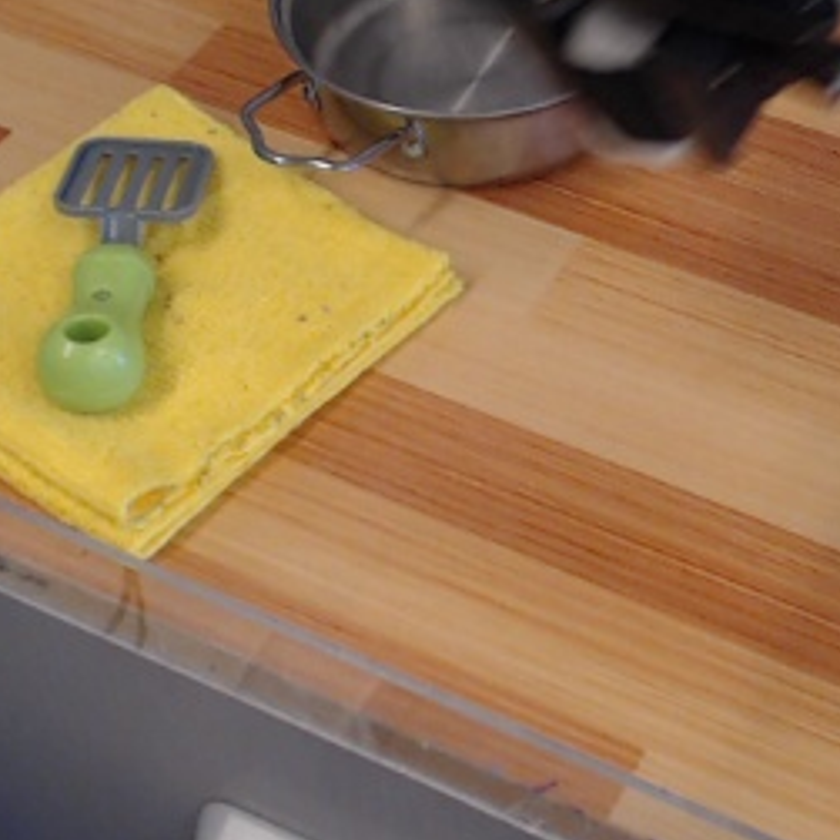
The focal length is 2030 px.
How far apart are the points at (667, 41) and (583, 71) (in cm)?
5.2
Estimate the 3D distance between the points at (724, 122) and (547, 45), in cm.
4.4
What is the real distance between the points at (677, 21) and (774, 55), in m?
0.021
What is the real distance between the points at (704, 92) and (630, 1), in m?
0.025
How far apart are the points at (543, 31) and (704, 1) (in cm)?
5.6
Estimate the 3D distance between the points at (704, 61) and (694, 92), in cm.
1.4
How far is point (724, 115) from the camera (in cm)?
40.2
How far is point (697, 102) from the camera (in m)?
0.400
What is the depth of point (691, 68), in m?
0.387
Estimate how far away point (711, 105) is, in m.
0.398
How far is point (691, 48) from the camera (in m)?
0.384
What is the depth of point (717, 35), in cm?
38.3
